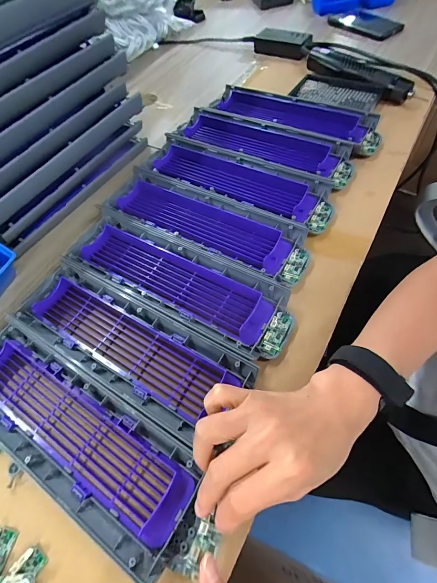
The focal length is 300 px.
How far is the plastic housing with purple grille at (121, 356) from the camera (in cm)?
31.4
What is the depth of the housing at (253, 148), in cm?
46.1
